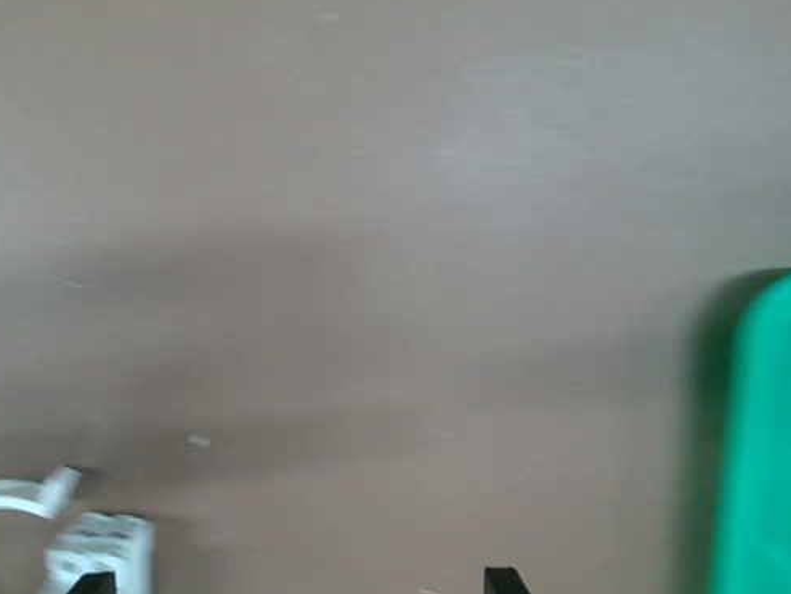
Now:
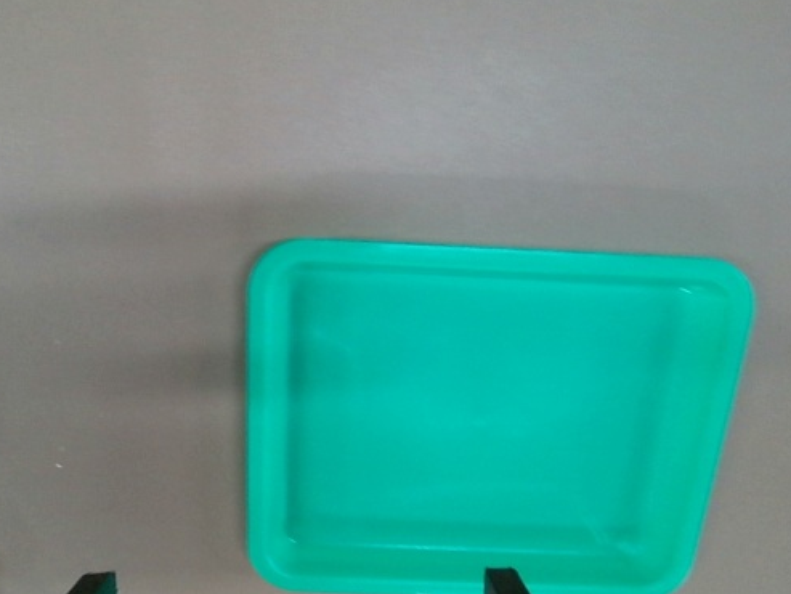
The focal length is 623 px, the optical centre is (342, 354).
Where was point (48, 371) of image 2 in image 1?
[429, 473]
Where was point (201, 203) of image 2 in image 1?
[650, 235]
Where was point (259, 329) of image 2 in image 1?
[748, 396]
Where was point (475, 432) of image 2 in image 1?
out of view
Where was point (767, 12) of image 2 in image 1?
out of view
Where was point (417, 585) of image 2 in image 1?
out of view
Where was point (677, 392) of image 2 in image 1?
out of view
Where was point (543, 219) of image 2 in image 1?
out of view
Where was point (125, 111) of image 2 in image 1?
[557, 124]
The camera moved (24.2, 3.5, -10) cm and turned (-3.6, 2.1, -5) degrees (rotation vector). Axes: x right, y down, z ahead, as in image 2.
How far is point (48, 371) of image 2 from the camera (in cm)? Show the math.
Match in image 1: (429, 473)
Lens distortion: small
With the camera's turn undone = (429, 473) rotated by (3.6, -2.1, 5) degrees = (396, 439)
Shift in x = 396 - 48 = 348 px
Pixels from centre = 396 - 342 = 54 px
Depth = (focal length × move right - pixels from centre × move ahead) / shift = (623 × 24.2 - 54 × (-10)) / 348 = (15076.6 - (-540)) / 348 = 15616.6 / 348 = 44.9 cm
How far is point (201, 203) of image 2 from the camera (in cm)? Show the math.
Match in image 1: (650, 235)
Lens distortion: small
With the camera's turn undone = (650, 235) rotated by (3.6, -2.1, 5) degrees = (637, 223)
Shift in x = 637 - 201 = 436 px
Pixels from centre = 637 - 342 = 295 px
Depth = (focal length × move right - pixels from centre × move ahead) / shift = (623 × 24.2 - 295 × (-10)) / 436 = (15076.6 - (-2950)) / 436 = 18026.6 / 436 = 41.3 cm
